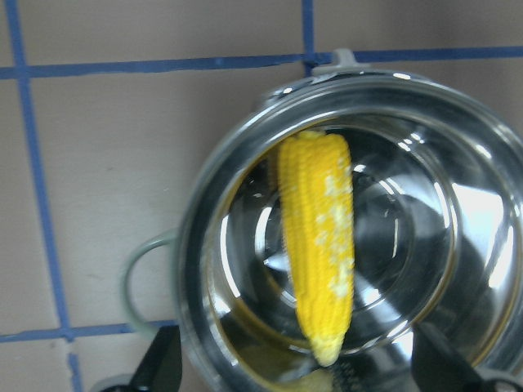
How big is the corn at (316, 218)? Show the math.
Real size ≈ 17.9 cm
Endpoints: (311, 131), (326, 365)
Size in pixels = √((326 − 311)² + (365 − 131)²) = 234 px
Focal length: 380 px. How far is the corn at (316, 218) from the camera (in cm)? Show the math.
Distance = focal length × real size / size in pixels = 380 × 17.9 / 234 = 29.1 cm
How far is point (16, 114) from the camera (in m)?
0.344
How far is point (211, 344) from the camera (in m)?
0.234
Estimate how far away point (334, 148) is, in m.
0.268
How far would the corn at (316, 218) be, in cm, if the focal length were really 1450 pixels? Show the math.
Distance = focal length × real size / size in pixels = 1450 × 17.9 / 234 = 110.9 cm
